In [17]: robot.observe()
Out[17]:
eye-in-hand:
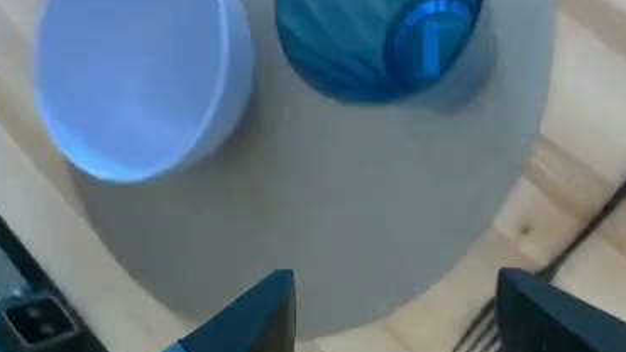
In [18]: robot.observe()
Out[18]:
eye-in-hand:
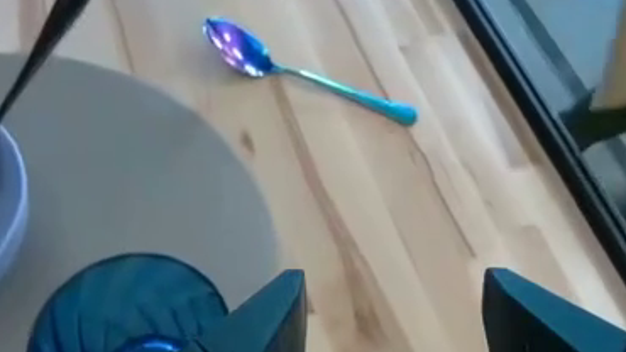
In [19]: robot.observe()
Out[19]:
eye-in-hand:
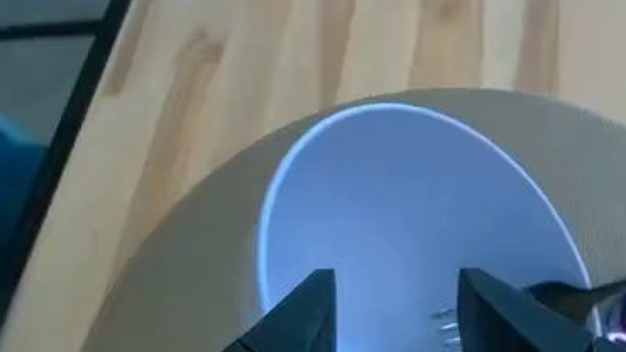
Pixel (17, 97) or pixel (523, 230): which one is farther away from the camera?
pixel (17, 97)
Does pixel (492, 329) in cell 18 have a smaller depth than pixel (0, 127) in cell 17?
yes
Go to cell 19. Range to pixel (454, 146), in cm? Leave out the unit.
25.0
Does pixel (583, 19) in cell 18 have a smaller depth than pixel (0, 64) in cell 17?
no
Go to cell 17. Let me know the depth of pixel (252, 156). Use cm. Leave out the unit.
37.7
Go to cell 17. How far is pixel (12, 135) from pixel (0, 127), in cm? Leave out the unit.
1.7
